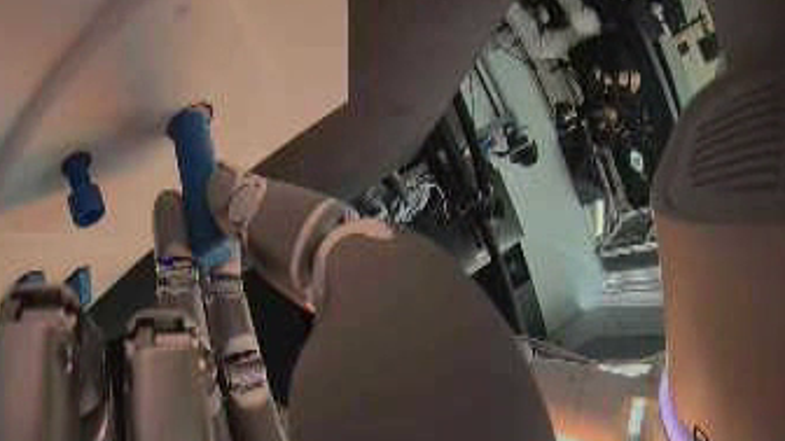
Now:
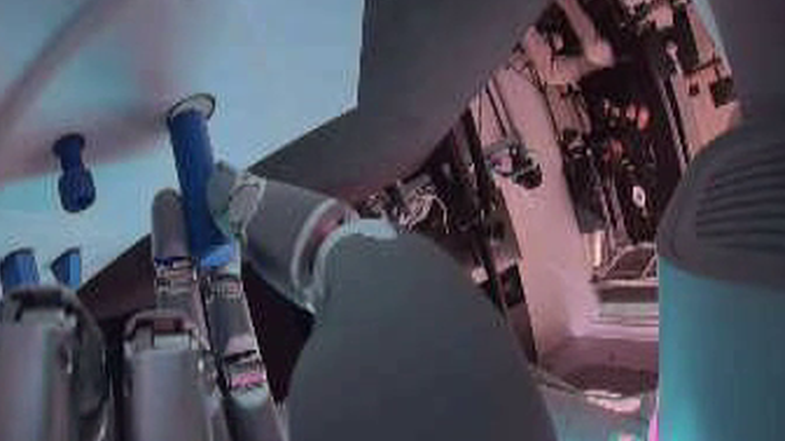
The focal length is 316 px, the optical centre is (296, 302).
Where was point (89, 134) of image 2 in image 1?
[96, 149]
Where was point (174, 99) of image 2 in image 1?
[174, 110]
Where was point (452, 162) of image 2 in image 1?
[447, 147]
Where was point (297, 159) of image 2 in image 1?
[296, 158]
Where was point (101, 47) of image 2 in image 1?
[104, 65]
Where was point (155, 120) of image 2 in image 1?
[157, 132]
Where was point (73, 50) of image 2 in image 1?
[78, 70]
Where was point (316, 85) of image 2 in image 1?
[308, 83]
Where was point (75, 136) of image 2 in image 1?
[83, 153]
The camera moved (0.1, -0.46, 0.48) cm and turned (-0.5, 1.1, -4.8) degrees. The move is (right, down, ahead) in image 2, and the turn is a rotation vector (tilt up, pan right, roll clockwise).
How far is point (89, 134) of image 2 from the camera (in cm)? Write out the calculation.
Same point in image 1: (96, 149)
Lens distortion: too large to triangulate
Depth by eye: about 9.5 cm
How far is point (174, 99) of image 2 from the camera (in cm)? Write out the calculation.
Same point in image 1: (174, 110)
Lens distortion: too large to triangulate
Depth by eye: about 10.8 cm
